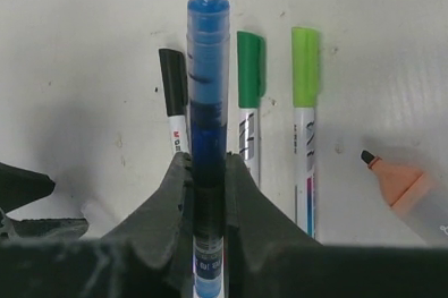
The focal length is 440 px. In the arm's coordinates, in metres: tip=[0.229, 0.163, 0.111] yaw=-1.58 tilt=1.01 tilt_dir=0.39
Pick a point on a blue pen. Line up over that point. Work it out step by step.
Blue pen: pixel (208, 24)
Going straight down, the gripper lands at: (302, 150)
Gap right in the picture ≈ 0.028 m, after correcting for the viewing angle (in raw pixels, the point is left of the landing spot)
Gap up in the picture ≈ 0.036 m
Picture right, in the arm's axes = (cos(yaw), sin(yaw)) = (cos(-1.58), sin(-1.58)) = (-0.009, -1.000)
Picture up, in the arm's axes = (-sin(yaw), cos(yaw)) = (1.000, -0.009)
Move = gap right * picture right + gap up * picture up = 0.028 * (-0.009, -1.000) + 0.036 * (1.000, -0.009) = (0.036, -0.028) m
Target = tip + move = (0.229, 0.163) + (0.036, -0.028) = (0.265, 0.135) m
Distance to move = sqrt(0.036^2 + (-0.028)^2) = 0.046 m
Lined up to begin with (within 0.02 m)? 0.046 >= 0.02, so no
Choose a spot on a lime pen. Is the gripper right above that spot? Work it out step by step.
Lime pen: pixel (306, 39)
Going straight down, the gripper lands at: (302, 150)
Gap right in the picture ≈ 0.003 m
Gap up in the picture ≈ 0.056 m
Picture right, in the arm's axes = (cos(yaw), sin(yaw)) = (cos(-1.58), sin(-1.58)) = (-0.009, -1.000)
Picture up, in the arm's axes = (-sin(yaw), cos(yaw)) = (1.000, -0.009)
Move = gap right * picture right + gap up * picture up = 0.003 * (-0.009, -1.000) + 0.056 * (1.000, -0.009) = (0.056, -0.004) m
Target = tip + move = (0.229, 0.163) + (0.056, -0.004) = (0.285, 0.159) m
Distance to move = sqrt(0.056^2 + (-0.004)^2) = 0.056 m
Lined up (within 0.02 m)? 0.056 >= 0.02, so no
